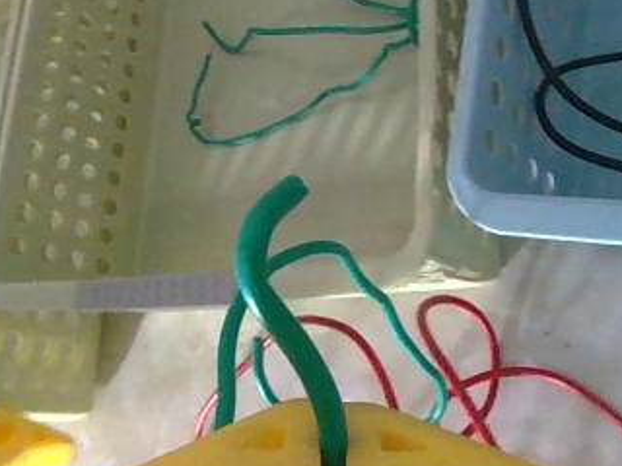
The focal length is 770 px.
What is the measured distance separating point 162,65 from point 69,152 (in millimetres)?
81

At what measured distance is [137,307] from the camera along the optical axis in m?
0.27

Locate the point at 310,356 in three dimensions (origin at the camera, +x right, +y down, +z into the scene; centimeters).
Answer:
(0.0, 1.3, 8.3)

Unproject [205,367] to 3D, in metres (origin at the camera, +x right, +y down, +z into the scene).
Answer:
(-0.048, 0.060, 0.353)

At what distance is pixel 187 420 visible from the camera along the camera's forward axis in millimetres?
352

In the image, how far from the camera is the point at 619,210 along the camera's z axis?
0.18 meters

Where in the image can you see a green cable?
(257, 265)

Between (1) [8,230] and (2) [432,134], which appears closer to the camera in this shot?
(2) [432,134]

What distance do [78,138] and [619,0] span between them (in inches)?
9.70

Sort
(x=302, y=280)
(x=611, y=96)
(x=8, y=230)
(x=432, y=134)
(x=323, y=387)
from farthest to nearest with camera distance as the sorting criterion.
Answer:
1. (x=8, y=230)
2. (x=611, y=96)
3. (x=302, y=280)
4. (x=432, y=134)
5. (x=323, y=387)

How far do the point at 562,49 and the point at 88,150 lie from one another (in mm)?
225

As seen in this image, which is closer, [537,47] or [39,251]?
[537,47]

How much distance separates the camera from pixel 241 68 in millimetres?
378

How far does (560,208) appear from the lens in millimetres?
190

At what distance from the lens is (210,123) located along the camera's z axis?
0.38 meters

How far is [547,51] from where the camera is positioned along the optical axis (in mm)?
251

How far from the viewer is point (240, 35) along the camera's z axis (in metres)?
0.39

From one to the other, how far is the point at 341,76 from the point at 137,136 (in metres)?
0.12
